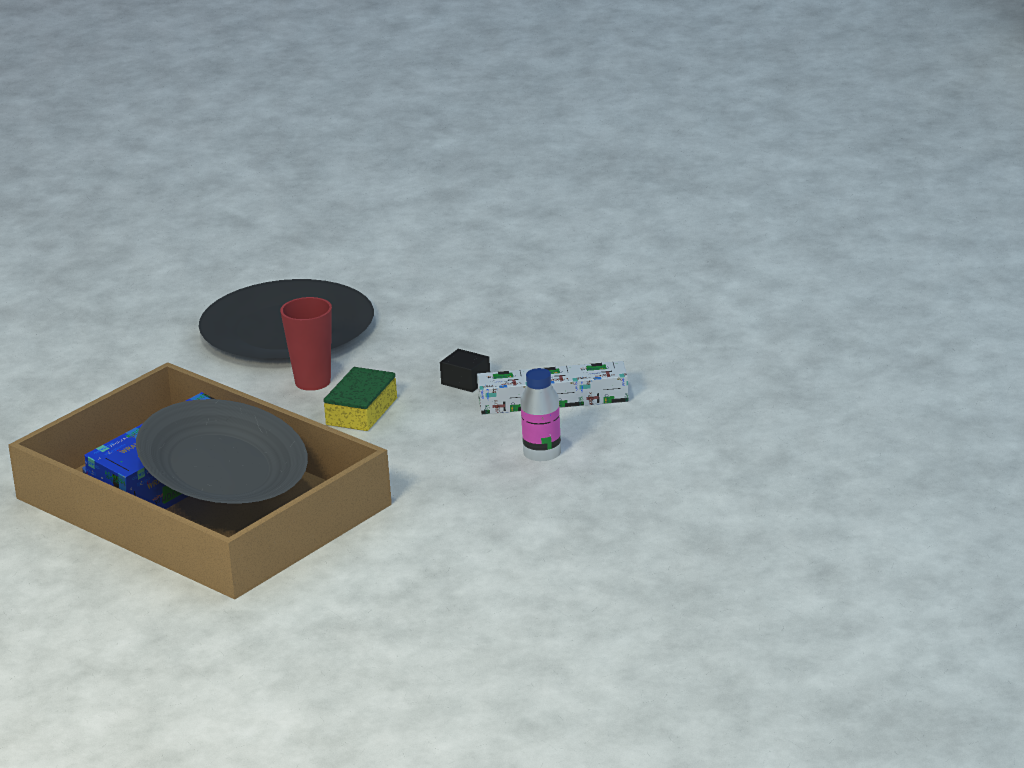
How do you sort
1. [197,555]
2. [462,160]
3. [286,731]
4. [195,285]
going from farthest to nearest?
1. [462,160]
2. [195,285]
3. [197,555]
4. [286,731]

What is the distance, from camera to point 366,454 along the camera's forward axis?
332.4 cm

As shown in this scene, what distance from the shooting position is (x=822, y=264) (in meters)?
3.858

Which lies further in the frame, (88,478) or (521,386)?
(521,386)

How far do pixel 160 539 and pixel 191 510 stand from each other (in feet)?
0.416

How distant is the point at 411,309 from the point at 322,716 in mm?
952

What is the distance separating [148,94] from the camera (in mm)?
4529

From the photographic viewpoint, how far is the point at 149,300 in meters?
3.863

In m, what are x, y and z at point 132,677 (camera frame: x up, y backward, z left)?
(-0.318, -3.045, 0.412)

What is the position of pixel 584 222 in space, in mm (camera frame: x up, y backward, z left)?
(231, -4017, -104)

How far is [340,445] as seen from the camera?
3.351 m

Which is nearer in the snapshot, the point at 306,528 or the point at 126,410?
the point at 306,528

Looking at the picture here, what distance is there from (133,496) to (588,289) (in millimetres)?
838

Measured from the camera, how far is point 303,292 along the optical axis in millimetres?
3836

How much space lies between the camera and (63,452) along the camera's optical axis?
3427mm

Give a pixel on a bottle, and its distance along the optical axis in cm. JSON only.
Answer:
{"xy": [540, 417], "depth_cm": 338.8}

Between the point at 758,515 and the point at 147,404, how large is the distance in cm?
79.1

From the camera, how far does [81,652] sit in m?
3.094
